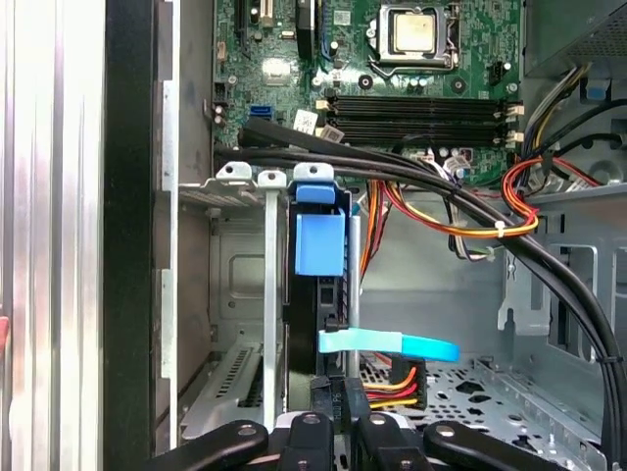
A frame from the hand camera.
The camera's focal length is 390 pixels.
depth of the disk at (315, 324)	173 millimetres
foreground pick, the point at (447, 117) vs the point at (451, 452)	The point at (451, 452)
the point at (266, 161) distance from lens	246 millimetres
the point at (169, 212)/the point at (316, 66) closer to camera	The point at (169, 212)
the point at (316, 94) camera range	306 millimetres
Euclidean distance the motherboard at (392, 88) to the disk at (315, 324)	216 millimetres
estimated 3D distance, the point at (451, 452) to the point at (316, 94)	272 millimetres
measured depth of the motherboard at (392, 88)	307 millimetres
